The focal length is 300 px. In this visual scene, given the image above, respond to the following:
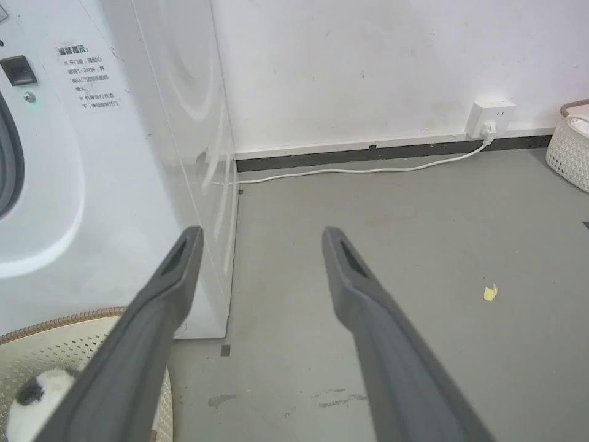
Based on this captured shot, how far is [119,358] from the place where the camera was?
57mm

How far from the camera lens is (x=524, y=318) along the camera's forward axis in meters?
0.58

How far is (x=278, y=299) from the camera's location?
2.001 ft

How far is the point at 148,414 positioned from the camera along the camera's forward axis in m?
0.06

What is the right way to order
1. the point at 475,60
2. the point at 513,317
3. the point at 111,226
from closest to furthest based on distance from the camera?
1. the point at 111,226
2. the point at 513,317
3. the point at 475,60

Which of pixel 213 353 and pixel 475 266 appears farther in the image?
pixel 475 266

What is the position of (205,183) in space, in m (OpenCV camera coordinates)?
(-0.136, -0.058, 0.441)

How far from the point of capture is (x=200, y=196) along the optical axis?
0.41 metres

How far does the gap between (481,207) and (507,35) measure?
1.333ft

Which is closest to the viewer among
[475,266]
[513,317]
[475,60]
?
[513,317]

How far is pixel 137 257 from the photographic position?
1.146 feet

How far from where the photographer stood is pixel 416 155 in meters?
0.92

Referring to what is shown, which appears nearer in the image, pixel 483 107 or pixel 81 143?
pixel 81 143

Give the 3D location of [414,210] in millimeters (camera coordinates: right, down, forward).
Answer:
(293, -28, 785)

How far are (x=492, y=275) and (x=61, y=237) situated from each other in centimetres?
75.8

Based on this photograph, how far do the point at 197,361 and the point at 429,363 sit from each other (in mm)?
536

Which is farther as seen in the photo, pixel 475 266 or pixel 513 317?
pixel 475 266

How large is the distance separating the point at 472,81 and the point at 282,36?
49.9 centimetres

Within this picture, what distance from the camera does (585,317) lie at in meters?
0.58

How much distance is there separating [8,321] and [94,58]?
0.51 m

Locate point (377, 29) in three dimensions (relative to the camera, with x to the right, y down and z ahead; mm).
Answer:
(184, -433, 690)

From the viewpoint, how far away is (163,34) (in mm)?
291

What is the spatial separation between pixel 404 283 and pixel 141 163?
21.68 inches
